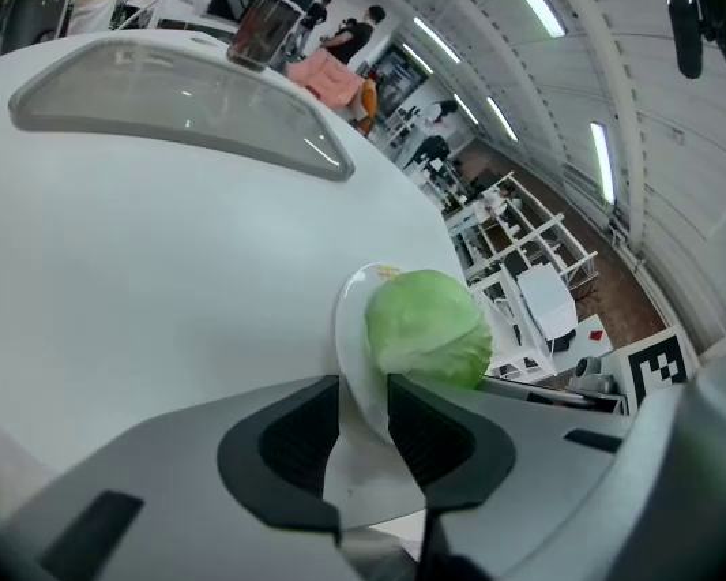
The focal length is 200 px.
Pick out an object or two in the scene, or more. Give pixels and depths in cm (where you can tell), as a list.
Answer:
- cabbage (425, 326): 11.6 cm
- dark cup (269, 18)
- dish (350, 329): 13.3 cm

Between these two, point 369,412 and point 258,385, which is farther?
point 369,412

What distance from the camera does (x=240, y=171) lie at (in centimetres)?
13.1

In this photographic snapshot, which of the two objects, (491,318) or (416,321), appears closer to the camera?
(416,321)

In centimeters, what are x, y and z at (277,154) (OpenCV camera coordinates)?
(-7.9, -12.2, 15.8)

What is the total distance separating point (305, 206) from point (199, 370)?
0.14 meters

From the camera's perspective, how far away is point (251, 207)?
12.6 cm

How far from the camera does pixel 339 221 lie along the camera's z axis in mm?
190

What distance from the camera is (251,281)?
4.22 inches

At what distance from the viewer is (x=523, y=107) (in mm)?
2447

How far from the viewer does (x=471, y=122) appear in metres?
4.31

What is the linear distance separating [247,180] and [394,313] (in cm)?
14.4

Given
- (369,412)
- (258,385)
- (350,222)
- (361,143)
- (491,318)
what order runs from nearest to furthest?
(258,385)
(369,412)
(350,222)
(361,143)
(491,318)

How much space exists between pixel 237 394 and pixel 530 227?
4.45 meters

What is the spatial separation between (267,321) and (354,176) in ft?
0.80

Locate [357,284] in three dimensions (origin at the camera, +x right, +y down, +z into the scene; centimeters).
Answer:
(-0.4, -0.4, 15.4)

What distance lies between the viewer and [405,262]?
245mm

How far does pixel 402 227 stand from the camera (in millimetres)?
295
